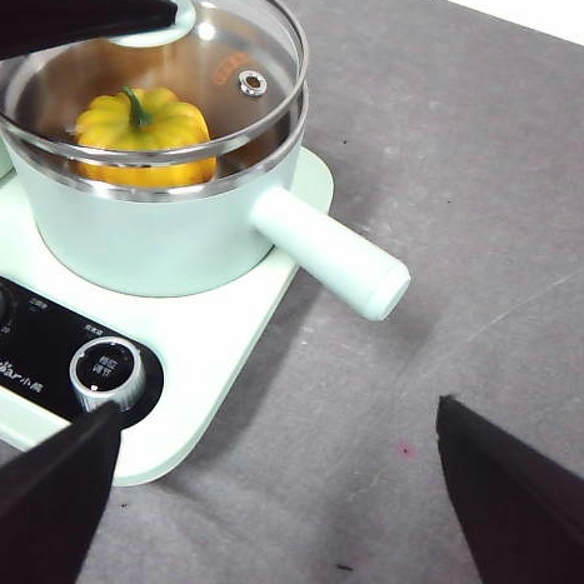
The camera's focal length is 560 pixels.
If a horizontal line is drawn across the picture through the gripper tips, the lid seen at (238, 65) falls above it.
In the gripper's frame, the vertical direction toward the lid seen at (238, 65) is up.
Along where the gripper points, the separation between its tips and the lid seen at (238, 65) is 0.243 meters.
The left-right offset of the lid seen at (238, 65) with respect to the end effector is 0.023 meters left.
